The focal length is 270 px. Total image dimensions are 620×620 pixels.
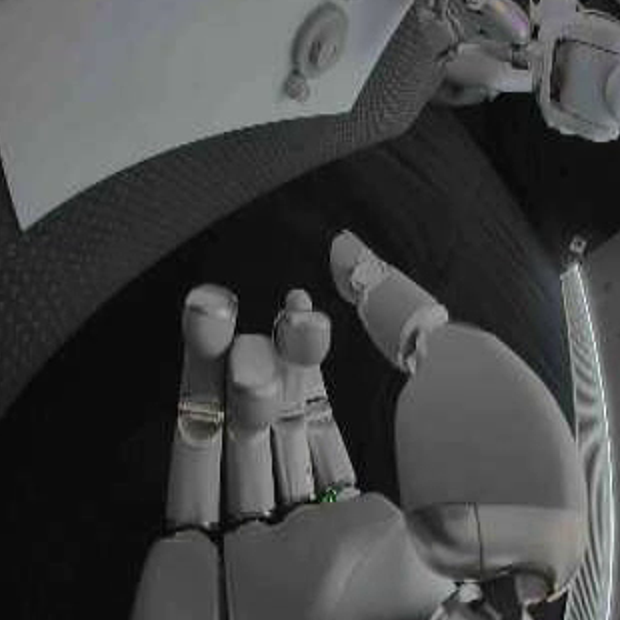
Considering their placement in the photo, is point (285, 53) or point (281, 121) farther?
point (281, 121)

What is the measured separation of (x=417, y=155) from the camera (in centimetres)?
143.8

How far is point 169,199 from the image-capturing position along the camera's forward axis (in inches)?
8.59

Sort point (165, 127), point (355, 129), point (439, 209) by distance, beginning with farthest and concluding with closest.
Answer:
point (439, 209) → point (355, 129) → point (165, 127)

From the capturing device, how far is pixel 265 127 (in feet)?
0.843

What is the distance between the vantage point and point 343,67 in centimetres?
26.7

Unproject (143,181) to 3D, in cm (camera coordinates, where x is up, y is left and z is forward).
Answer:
(7.9, 12.8, 18.0)

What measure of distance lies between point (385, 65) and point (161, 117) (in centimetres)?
33.0

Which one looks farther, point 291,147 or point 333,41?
point 291,147

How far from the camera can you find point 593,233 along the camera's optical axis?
1888mm

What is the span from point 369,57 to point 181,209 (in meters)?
0.263

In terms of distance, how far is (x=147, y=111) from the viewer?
14.1cm

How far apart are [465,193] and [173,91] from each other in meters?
1.922

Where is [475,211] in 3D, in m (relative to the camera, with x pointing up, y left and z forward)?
(0.576, -1.109, 1.586)

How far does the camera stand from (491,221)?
1.682 metres

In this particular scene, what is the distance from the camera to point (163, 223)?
23.0cm

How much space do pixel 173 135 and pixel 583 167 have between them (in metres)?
3.432

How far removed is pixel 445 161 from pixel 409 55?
5.092 ft

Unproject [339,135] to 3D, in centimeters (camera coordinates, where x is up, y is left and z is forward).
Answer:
(22.8, -4.0, 40.6)

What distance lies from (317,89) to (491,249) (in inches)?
68.86

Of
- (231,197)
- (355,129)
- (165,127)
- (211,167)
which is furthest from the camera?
(355,129)

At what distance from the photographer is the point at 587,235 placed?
6.383 feet
